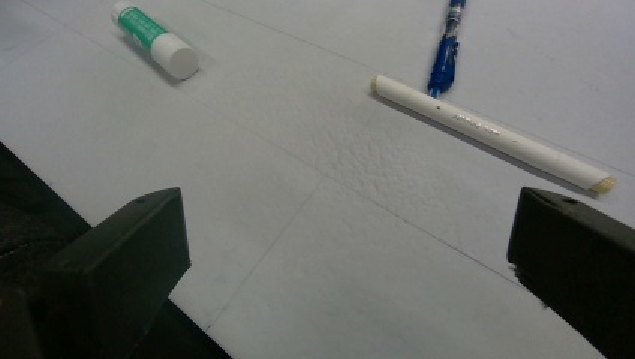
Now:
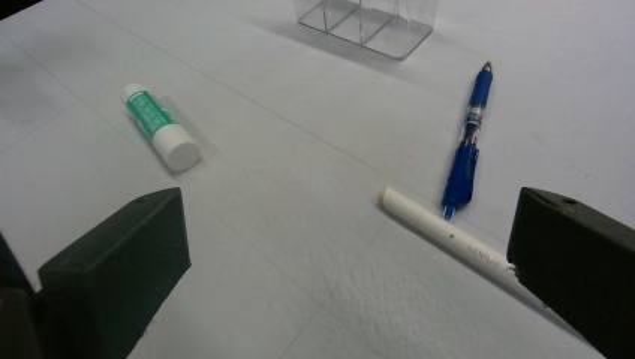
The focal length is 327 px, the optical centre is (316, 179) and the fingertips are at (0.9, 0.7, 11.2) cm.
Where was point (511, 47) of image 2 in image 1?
out of view
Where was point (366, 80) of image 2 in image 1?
out of view
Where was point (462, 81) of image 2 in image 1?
out of view
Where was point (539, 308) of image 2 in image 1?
[514, 161]
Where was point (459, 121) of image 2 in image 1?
[440, 22]
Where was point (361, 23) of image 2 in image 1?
out of view
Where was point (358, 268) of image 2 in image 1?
[357, 144]
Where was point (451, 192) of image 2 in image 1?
[436, 76]
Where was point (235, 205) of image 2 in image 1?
[238, 104]
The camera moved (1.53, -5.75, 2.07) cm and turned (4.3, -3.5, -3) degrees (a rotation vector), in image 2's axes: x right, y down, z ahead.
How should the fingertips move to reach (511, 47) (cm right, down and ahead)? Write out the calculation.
Match in image 1: out of view, so can't triangulate
Depth by eye ~ 27.6 cm
Right of the camera ~ 16.6 cm
Down from the camera ~ -11.3 cm
From the fingertips = (right, down, depth) - fingertips = (16.6, -11.3, 27.6) - (0.9, 0.7, 11.2) = (15.7, -12.0, 16.4) cm
Is that point where the fingertips would close? no
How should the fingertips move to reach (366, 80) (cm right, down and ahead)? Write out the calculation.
Match in image 1: out of view, so can't triangulate
Depth by eye ~ 27.7 cm
Right of the camera = (x - centre x) * depth / focal length = (366 - 316) * 27.7 / 327 = 4.2 cm
Down from the camera = (y - centre y) * depth / focal length = (80 - 179) * 27.7 / 327 = -8.4 cm
From the fingertips = (right, down, depth) - fingertips = (4.2, -8.4, 27.7) - (0.9, 0.7, 11.2) = (3.3, -9.1, 16.5) cm
Is that point where the fingertips would close? no
